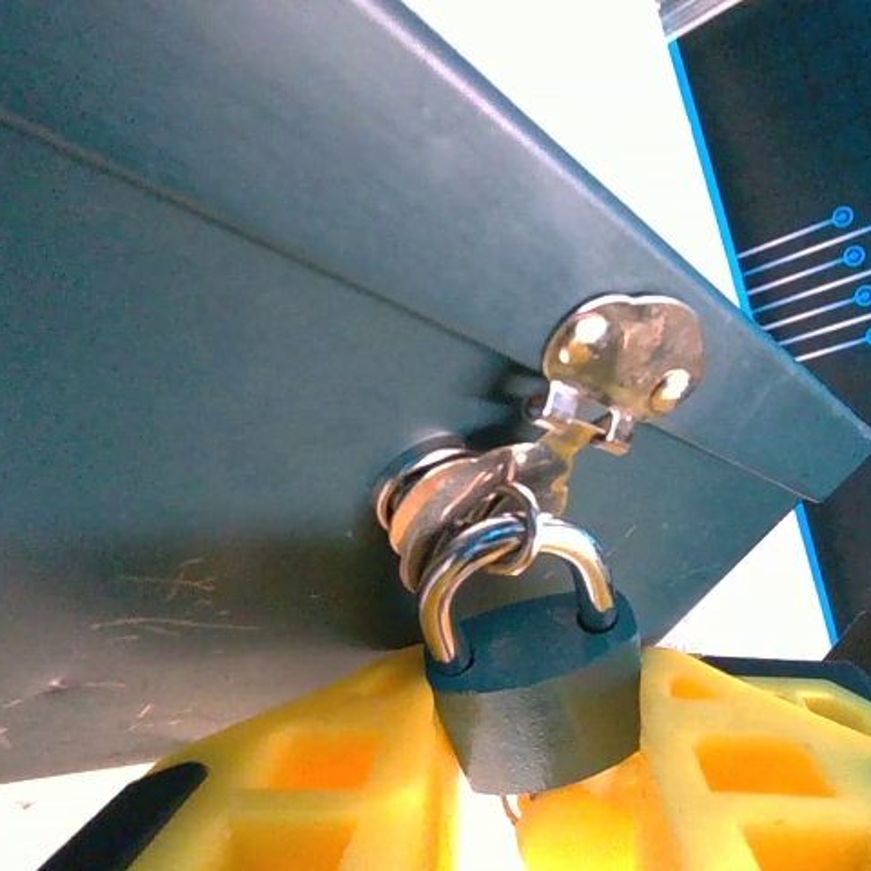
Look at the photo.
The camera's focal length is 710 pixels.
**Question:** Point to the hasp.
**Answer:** (623, 354)

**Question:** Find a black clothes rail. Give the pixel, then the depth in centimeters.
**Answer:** black clothes rail not visible

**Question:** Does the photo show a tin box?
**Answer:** yes

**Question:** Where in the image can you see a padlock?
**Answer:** (532, 690)

